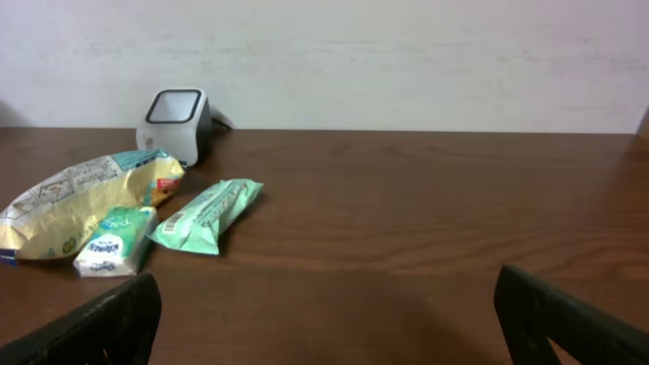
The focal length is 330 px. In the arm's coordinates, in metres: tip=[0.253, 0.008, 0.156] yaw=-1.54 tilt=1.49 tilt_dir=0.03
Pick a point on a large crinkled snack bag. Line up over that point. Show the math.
Large crinkled snack bag: at (53, 216)
Going straight down, the gripper lands: below the image
Gap right in the image ≈ -0.256 m
Gap up in the image ≈ 0.184 m
Image right, in the arm's axes = (cos(yaw), sin(yaw)) = (cos(-1.54), sin(-1.54)) = (0.031, -1.000)
Image up, in the arm's axes = (-sin(yaw), cos(yaw)) = (1.000, 0.031)
Move = gap right × image right + gap up × image up = -0.256 × (0.031, -1.000) + 0.184 × (1.000, 0.031) = (0.176, 0.262) m
Goal = tip + move = (0.253, 0.008) + (0.176, 0.262) = (0.429, 0.270) m
Length of the move = √(0.176² + 0.262²) = 0.316 m
Already lined up (within 0.02 m)? 0.316 ≥ 0.02, so no
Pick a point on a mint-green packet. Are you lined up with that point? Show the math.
Mint-green packet: at (188, 233)
Going straight down, the gripper lands: below the image
Gap right in the image ≈ -0.136 m
Gap up in the image ≈ 0.193 m
Image right, in the arm's axes = (cos(yaw), sin(yaw)) = (cos(-1.54), sin(-1.54)) = (0.031, -1.000)
Image up, in the arm's axes = (-sin(yaw), cos(yaw)) = (1.000, 0.031)
Move = gap right × image right + gap up × image up = -0.136 × (0.031, -1.000) + 0.193 × (1.000, 0.031) = (0.189, 0.142) m
Goal = tip + move = (0.253, 0.008) + (0.189, 0.142) = (0.442, 0.150) m
Length of the move = √(0.189² + 0.142²) = 0.236 m
Lined up (within 0.02 m)? 0.236 ≥ 0.02, so no
